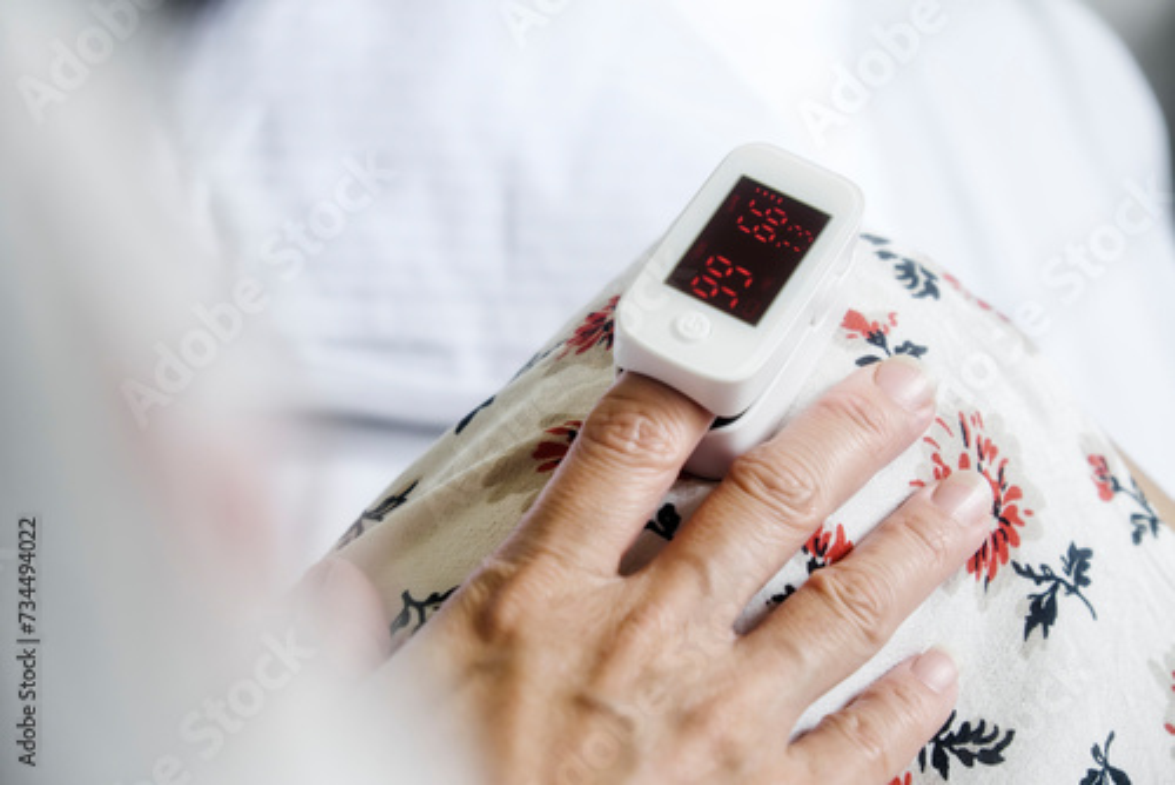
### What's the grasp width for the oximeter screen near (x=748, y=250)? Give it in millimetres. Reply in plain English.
The width of the oximeter screen near (x=748, y=250) is 18 millimetres.

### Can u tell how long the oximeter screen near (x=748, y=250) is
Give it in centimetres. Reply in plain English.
Taking its longest dimension, the oximeter screen near (x=748, y=250) measures about 2.6 centimetres.

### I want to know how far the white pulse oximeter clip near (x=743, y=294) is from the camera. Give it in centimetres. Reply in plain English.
Measured from the camera, the white pulse oximeter clip near (x=743, y=294) is 28.1 centimetres away.

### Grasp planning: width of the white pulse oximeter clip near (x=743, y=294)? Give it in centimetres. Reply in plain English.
The estimated width of the white pulse oximeter clip near (x=743, y=294) is 3.5 centimetres.

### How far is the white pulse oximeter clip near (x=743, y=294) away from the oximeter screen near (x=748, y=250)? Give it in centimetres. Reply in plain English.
The oximeter screen near (x=748, y=250) lies at a distance from the white pulse oximeter clip near (x=743, y=294) of about 1.0 centimetres.

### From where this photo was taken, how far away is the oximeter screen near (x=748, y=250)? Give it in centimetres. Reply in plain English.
In this image, the depth of the oximeter screen near (x=748, y=250) is roughly 28.6 centimetres.

